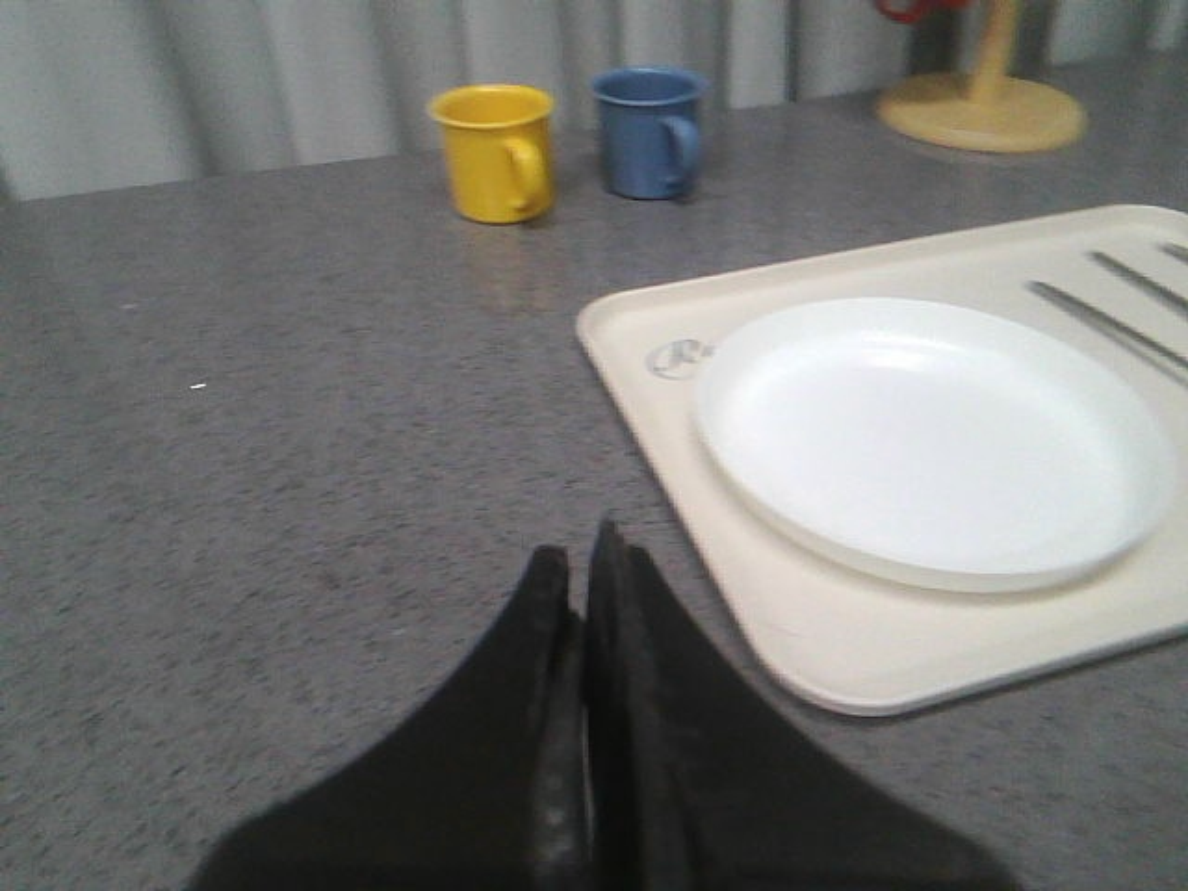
Would you mind estimating how wide the yellow mug near 479,110 is? Answer in cm. -> 6 cm.
The round white plate is how far from the camera? Answer in cm. -> 39 cm.
Report the depth value at the yellow mug near 479,110. Answer in cm. -> 60 cm.
